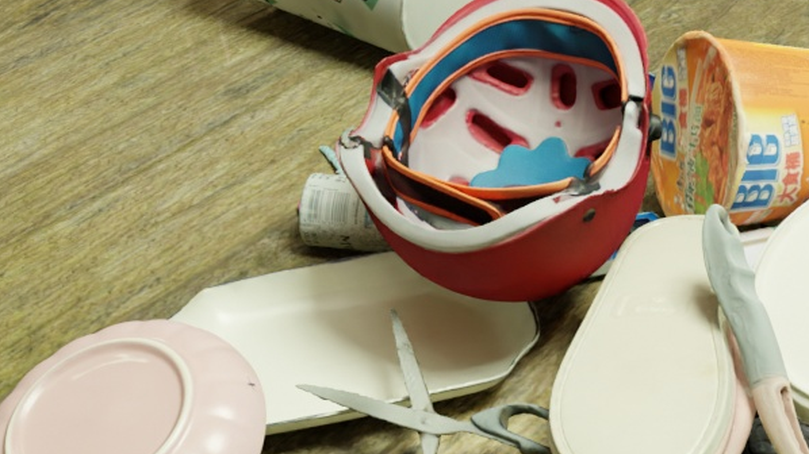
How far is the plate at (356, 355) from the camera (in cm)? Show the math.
Edge pixels: (174, 315), (538, 336)
Actual size ≈ 25.2 cm
Size in the image = √((538 - 174)² + (336 - 315)²) = 365 px
Focal length ≈ 1240 px
Depth = focal length · actual size / size in the image = 1240 · 25.2 / 365 = 85.6 cm
